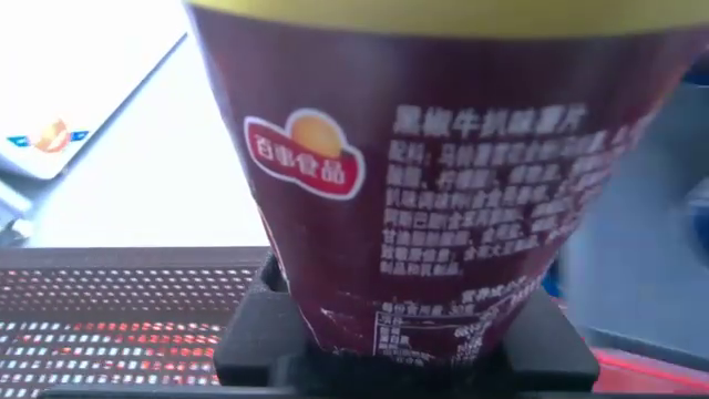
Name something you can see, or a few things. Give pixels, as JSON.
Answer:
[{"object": "can", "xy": [444, 166]}]

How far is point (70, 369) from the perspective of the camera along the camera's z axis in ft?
1.03

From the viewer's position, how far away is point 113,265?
28.6cm

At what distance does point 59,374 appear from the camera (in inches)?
12.35
